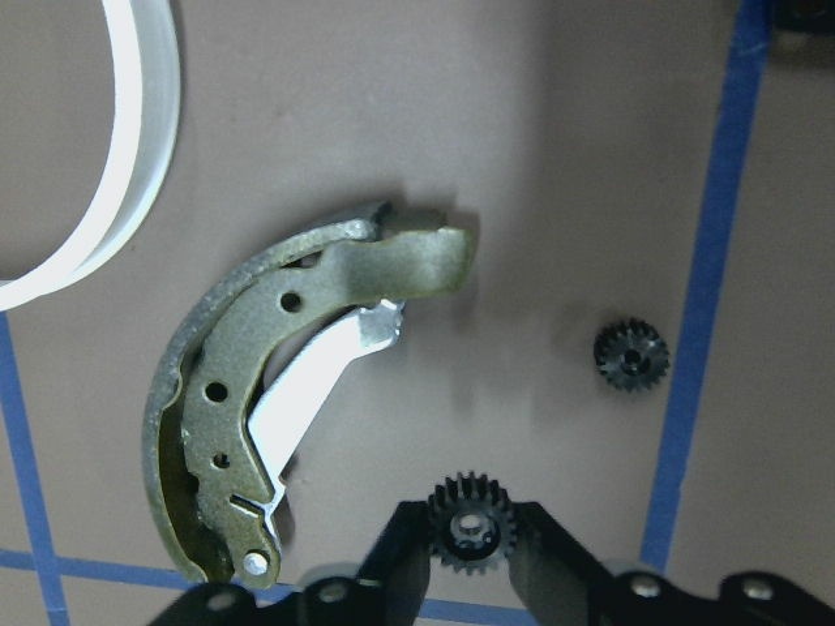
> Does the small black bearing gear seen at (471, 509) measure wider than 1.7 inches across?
No.
